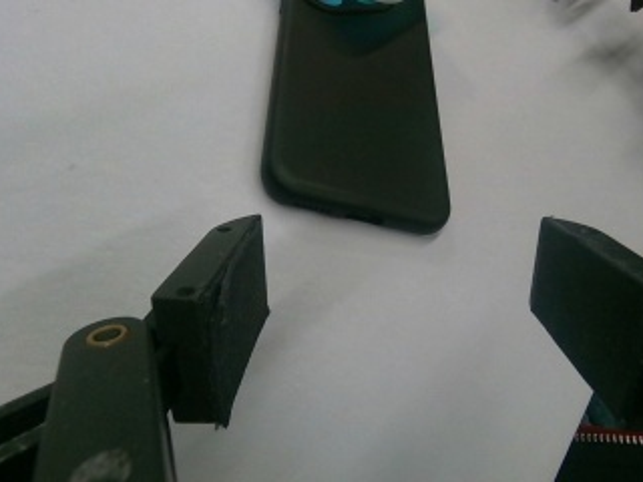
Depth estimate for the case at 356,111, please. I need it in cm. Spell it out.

Eighteen centimetres

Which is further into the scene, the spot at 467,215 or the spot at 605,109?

The spot at 605,109

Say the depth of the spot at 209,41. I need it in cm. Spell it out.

Eighteen centimetres

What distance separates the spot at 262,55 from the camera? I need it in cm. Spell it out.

Nineteen centimetres

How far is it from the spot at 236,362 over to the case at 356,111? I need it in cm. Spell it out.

Thirteen centimetres

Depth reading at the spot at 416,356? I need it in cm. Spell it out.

Fifteen centimetres

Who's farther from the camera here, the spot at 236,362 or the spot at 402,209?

The spot at 402,209

